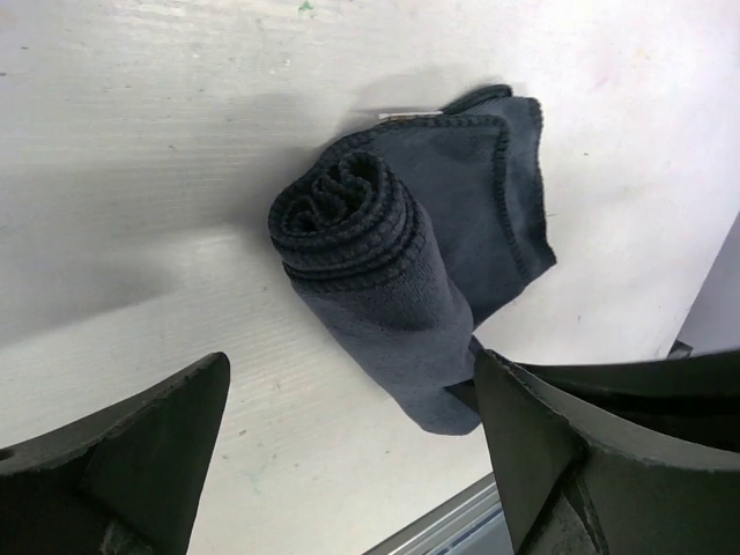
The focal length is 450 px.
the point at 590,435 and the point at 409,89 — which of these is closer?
the point at 590,435

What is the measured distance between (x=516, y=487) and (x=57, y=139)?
0.516ft

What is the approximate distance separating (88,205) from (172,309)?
1.93 inches

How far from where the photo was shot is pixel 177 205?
0.514 ft

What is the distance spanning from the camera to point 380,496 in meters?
0.34

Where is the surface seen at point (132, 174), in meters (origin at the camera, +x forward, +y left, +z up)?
(0.144, 0.079, 0.035)

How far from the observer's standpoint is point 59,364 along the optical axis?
0.516ft

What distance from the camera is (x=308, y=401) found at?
241mm

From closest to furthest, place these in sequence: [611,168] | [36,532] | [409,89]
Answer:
1. [36,532]
2. [409,89]
3. [611,168]

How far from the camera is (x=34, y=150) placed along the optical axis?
5.00 inches

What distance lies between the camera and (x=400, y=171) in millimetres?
196

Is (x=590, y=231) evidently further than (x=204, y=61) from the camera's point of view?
Yes

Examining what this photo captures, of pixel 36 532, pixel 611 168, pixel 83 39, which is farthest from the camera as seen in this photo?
pixel 611 168

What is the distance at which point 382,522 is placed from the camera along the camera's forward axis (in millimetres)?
356

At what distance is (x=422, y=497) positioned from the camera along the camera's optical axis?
37.9cm

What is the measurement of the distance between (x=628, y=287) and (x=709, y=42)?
0.695 ft

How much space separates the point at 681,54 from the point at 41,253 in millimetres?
381

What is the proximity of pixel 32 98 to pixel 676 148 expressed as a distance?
1.375 feet

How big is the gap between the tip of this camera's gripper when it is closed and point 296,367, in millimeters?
85

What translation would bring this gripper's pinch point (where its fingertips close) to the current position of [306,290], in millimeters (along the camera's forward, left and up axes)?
(17, 18, 21)

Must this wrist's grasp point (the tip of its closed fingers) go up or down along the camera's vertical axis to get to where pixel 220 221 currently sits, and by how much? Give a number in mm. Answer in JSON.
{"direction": "up", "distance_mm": 47}

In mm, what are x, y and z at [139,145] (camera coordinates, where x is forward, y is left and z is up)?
(142, 76, 43)

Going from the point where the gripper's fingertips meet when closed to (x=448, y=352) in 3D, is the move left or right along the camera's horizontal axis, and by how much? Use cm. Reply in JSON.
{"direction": "right", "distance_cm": 3.9}

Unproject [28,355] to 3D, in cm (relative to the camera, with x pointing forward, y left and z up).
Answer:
(15.0, 11.8, -2.5)

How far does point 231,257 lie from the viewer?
0.583 ft

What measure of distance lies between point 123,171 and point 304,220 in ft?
0.20

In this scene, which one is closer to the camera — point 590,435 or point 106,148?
point 590,435
